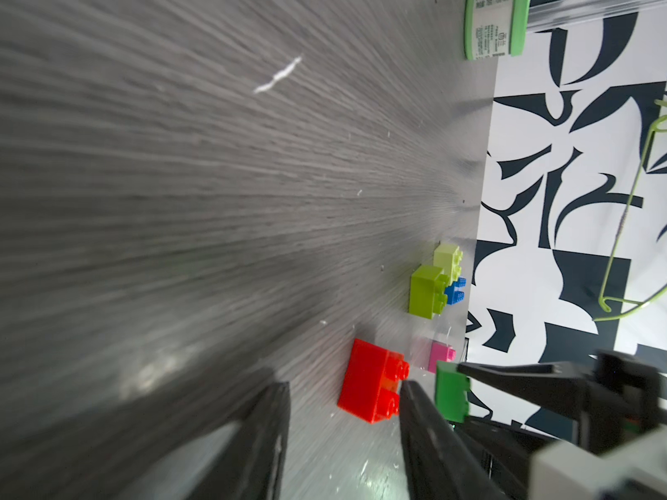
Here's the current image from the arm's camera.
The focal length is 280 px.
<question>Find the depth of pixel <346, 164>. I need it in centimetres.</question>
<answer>Roughly 11.6 cm.</answer>
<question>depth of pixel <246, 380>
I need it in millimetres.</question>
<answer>84 mm or so.</answer>
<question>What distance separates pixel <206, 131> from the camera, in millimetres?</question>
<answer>63 mm or so.</answer>
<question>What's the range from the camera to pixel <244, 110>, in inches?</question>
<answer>Maybe 2.8 in.</answer>
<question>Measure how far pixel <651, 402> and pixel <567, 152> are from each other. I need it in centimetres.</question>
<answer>About 63.1 cm, straight-line.</answer>
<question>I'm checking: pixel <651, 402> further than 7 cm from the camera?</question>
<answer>Yes</answer>
